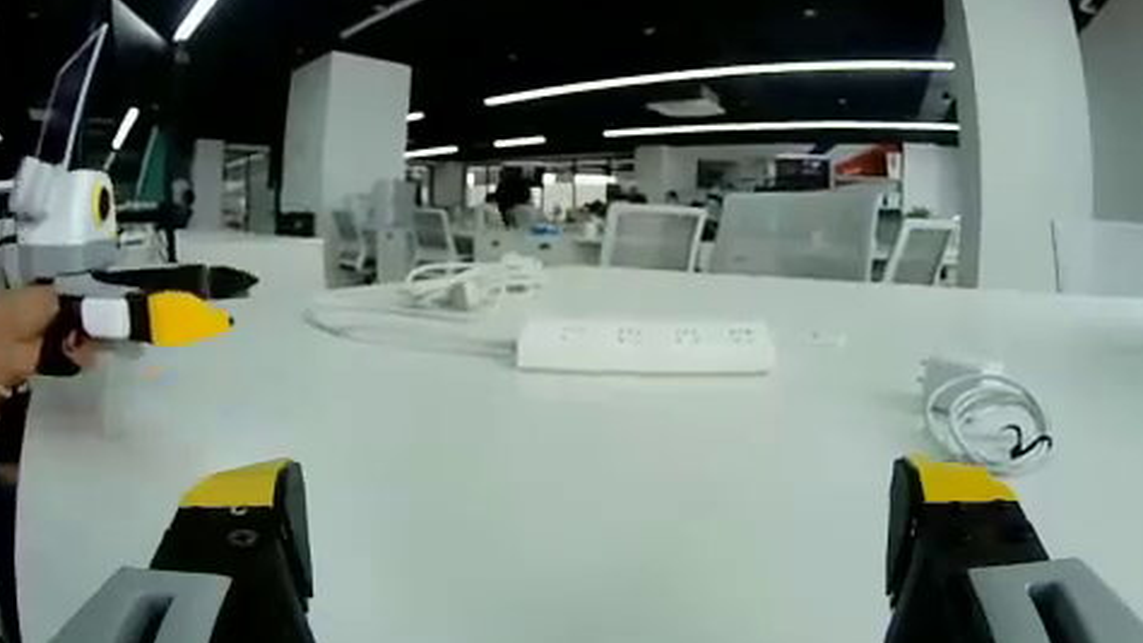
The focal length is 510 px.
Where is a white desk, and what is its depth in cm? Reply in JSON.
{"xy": [602, 639], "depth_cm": 12.0}
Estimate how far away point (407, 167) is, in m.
4.885
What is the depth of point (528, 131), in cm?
485.6
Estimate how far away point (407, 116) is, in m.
4.801
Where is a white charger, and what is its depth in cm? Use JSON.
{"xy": [982, 417], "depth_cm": 25.2}
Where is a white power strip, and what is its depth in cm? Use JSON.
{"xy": [643, 345], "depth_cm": 39.6}
